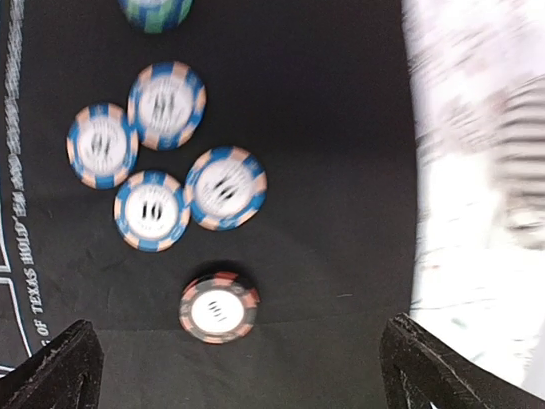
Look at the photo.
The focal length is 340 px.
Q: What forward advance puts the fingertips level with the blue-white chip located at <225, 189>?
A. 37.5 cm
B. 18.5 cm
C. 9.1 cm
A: C
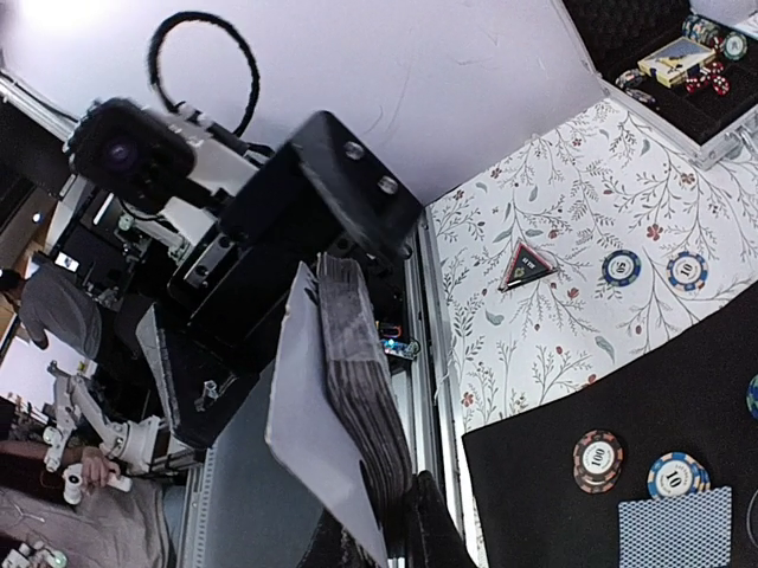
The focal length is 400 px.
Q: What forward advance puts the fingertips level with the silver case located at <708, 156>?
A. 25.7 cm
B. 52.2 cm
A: A
